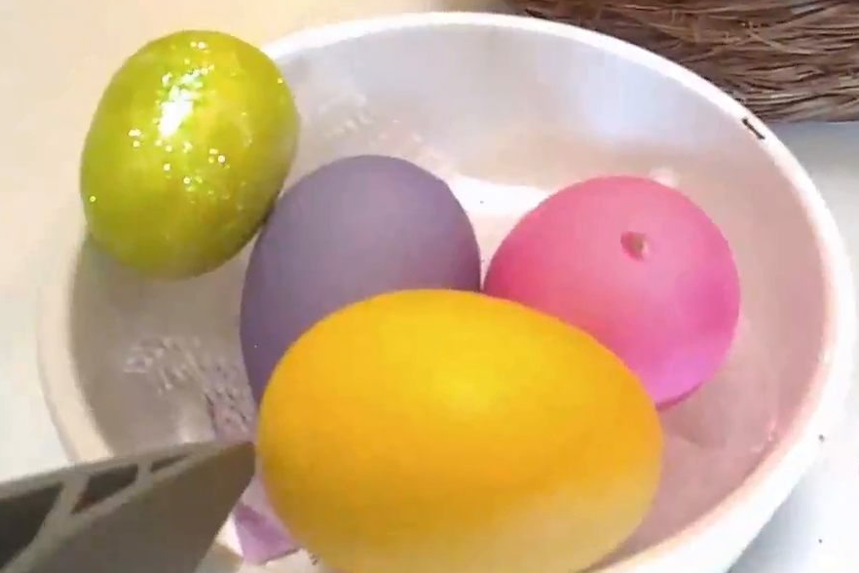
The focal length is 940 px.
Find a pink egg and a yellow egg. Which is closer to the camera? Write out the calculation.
Pink egg: at (622, 262), depth ≈ 14.4 cm
Yellow egg: at (449, 443), depth ≈ 11.2 cm
Comparison: 11.2 < 14.4
Answer: yellow egg
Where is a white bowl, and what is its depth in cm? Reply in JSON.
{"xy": [519, 107], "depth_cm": 21.9}
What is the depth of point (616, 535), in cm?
12.4
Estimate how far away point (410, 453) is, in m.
0.112
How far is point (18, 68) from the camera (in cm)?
27.6
